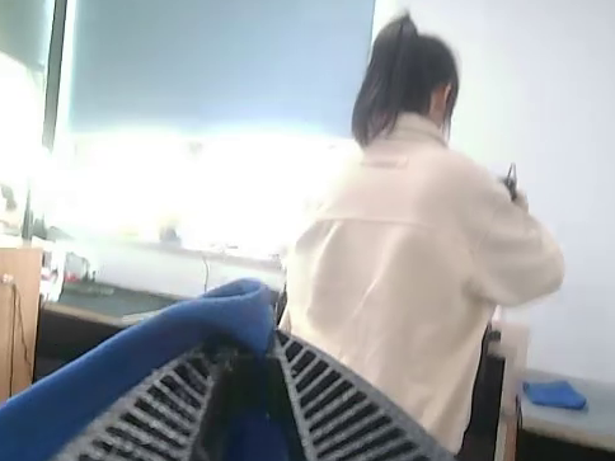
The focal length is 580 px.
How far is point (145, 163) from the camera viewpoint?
261.1cm

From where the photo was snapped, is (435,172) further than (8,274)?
No

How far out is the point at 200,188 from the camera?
8.167 feet

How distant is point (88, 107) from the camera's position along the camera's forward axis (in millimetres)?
2751

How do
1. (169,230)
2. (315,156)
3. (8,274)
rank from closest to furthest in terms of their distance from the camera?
(8,274) < (315,156) < (169,230)

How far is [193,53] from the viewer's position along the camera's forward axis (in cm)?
252.4

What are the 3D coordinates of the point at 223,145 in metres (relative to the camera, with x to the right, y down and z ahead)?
(-0.359, -0.361, 2.451)

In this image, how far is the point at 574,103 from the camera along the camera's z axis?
1907 mm

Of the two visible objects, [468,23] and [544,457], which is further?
[468,23]

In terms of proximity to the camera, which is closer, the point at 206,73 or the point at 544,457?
the point at 544,457

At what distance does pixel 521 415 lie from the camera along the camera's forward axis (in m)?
1.54

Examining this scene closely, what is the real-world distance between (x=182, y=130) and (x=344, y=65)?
2.557ft

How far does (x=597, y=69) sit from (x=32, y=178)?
2433mm

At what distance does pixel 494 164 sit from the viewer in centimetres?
200.2

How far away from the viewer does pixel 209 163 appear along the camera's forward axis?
2475 millimetres

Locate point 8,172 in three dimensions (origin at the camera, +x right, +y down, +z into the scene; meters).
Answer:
(-1.395, -0.273, 2.682)

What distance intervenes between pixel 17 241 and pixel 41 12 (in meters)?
1.40

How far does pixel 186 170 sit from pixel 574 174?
5.017ft

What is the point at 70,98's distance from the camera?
2794 millimetres

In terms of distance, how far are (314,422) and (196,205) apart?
2454 mm

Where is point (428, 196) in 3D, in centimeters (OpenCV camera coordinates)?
(17.3, -4.9, 82.9)

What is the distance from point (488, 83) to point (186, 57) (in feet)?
4.24

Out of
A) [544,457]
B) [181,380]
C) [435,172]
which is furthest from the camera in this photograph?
[544,457]
